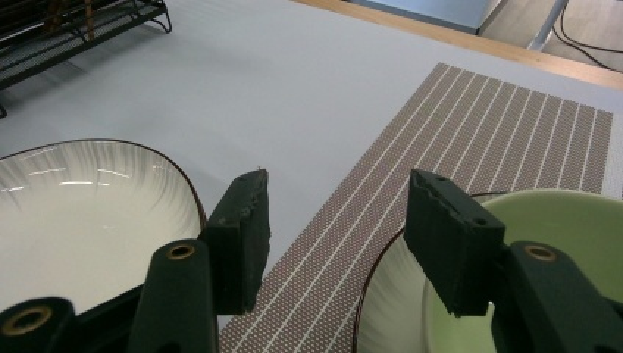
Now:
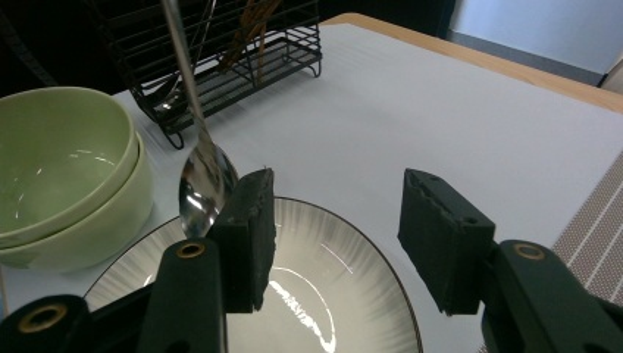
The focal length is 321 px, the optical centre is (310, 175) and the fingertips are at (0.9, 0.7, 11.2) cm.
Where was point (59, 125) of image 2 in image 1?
out of view
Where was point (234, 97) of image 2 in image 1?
[60, 55]
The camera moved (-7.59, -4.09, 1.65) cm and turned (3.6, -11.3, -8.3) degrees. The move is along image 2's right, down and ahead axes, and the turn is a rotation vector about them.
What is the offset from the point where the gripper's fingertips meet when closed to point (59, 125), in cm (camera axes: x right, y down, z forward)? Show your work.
Match in image 1: out of view, so can't triangulate
Depth by eye ≈ 24.6 cm
Right of the camera ≈ -19.5 cm
Down from the camera ≈ -3.9 cm
From the fingertips = (right, down, depth) - fingertips = (-19.5, -3.9, 24.6) - (0.9, 0.7, 11.2) = (-20.4, -4.6, 13.4) cm
Would closing now pinch that exact spot? no
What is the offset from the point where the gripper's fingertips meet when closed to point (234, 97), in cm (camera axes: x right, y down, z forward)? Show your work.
Match in image 1: (60, 55)
Lens distortion: small
With the camera's turn undone = (60, 55) rotated by (-3.6, 11.3, 8.3) degrees = (168, 64)
Parallax in x = 168 - 234 = -66 px
Pixels from centre = 168 - 310 = -142 px
Depth = (focal length * move right - pixels from centre * move ahead) / parallax = (321 * (-7.59) - (-142) * 1.65) / (-66) = (-2436.39 - (-234.3)) / (-66) = -2202.09 / (-66) = 33.4 cm
Right of the camera = (x - centre x) * depth / focal length = (234 - 310) * 33.4 / 321 = -7.9 cm
Down from the camera = (y - centre y) * depth / focal length = (97 - 175) * 33.4 / 321 = -8.1 cm
From the fingertips = (right, down, depth) - fingertips = (-7.9, -8.1, 33.4) - (0.9, 0.7, 11.2) = (-8.8, -8.8, 22.2) cm
Would closing now pinch that exact spot? no
